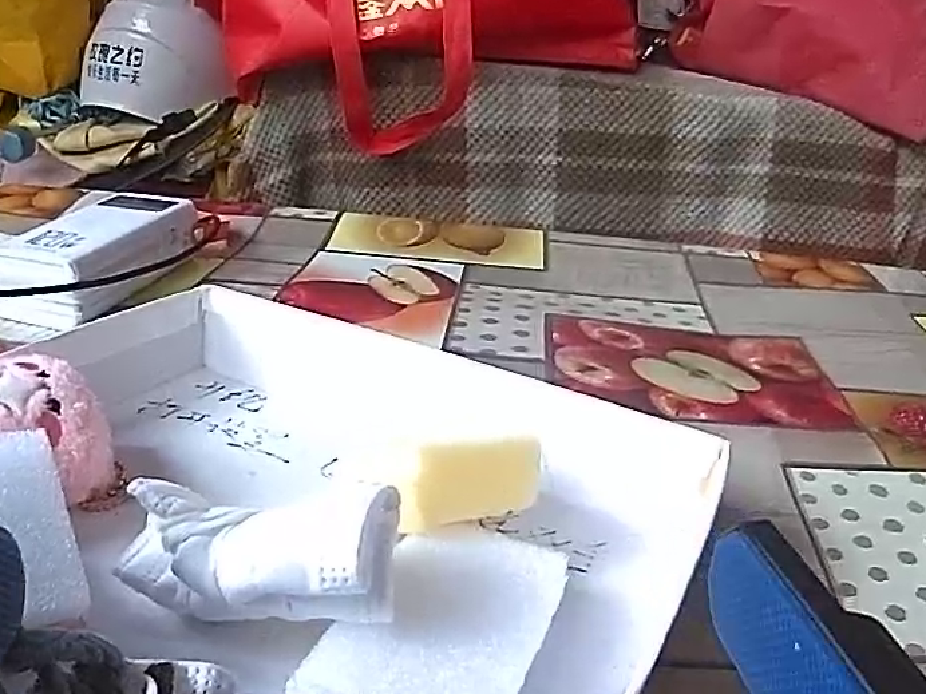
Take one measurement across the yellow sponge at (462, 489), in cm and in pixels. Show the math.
Actual span ≈ 2.6 cm
Endpoints: (451, 438), (469, 520)
Span in the image = √((469 − 451)² + (520 − 438)²) = 84 px
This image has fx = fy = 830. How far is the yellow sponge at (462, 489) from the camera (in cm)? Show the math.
Depth = focal length × actual span / span in the image = 830 × 2.6 / 84 = 25.7 cm
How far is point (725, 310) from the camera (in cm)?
50.4
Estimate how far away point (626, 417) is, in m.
0.287
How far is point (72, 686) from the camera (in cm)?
13.3
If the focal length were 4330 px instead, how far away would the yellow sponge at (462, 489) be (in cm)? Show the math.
Depth = focal length × actual span / span in the image = 4330 × 2.6 / 84 = 134.0 cm
